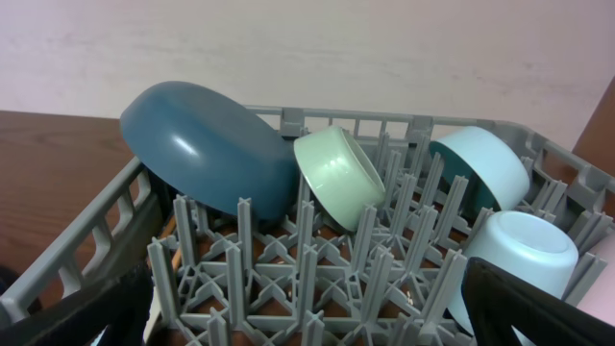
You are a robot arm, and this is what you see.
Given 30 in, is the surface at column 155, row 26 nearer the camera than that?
Yes
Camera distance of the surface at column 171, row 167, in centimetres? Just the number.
25.0
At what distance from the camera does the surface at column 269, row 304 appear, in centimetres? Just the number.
26.6
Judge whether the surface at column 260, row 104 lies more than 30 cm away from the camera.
Yes
